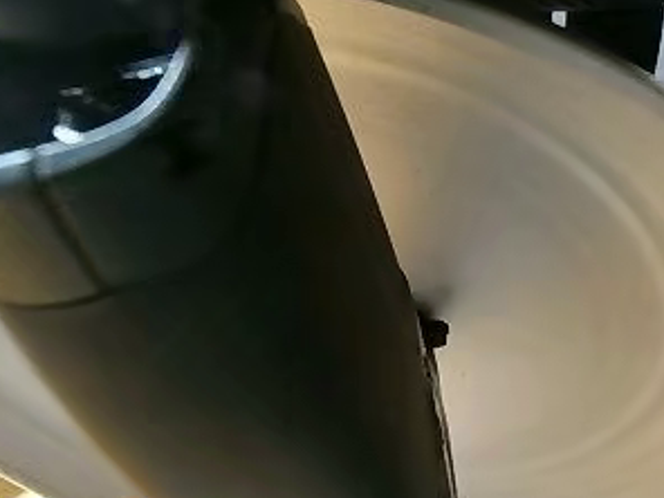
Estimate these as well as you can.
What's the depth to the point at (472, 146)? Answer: The point at (472, 146) lies at roughly 4.0 inches from the camera.
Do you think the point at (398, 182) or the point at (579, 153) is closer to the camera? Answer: For the point at (398, 182) versus the point at (579, 153), closer to the camera is the point at (579, 153).
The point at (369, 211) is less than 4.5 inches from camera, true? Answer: yes
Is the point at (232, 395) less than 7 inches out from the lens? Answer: yes
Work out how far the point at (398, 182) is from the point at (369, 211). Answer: The point at (369, 211) lies at a distance from the point at (398, 182) of about 1.7 inches.
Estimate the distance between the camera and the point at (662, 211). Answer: Seen from the camera, the point at (662, 211) lies at a depth of 3.7 inches.
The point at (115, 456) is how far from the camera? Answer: The z-distance from the camera to the point at (115, 456) is 3.2 inches.
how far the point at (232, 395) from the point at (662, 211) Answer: The distance separating the point at (232, 395) and the point at (662, 211) is roughly 2.6 inches.
